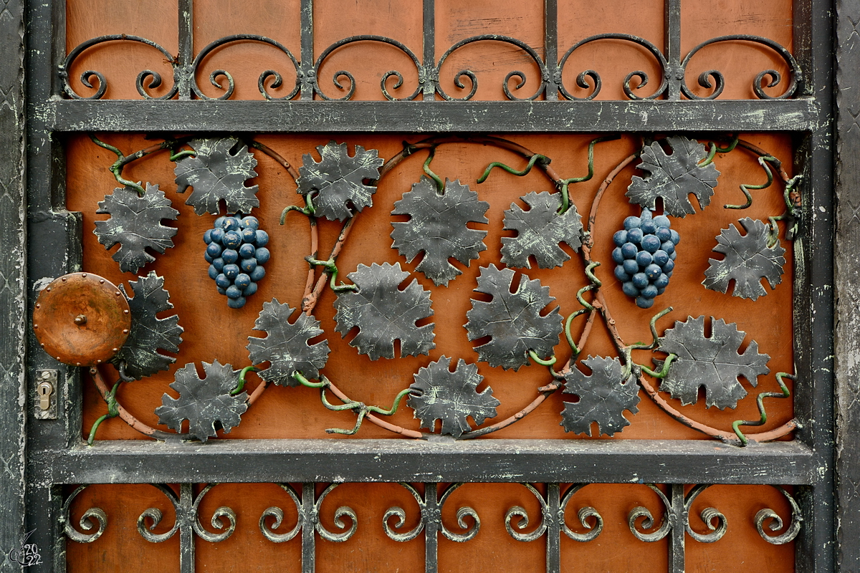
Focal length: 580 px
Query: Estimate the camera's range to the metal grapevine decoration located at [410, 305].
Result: 688 mm
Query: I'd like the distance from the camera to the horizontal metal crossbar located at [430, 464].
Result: 681 mm
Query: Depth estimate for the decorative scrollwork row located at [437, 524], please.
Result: 691 mm
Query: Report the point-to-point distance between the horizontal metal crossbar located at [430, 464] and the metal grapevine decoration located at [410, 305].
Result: 189 mm
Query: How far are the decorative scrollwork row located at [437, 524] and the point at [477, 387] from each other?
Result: 170 mm
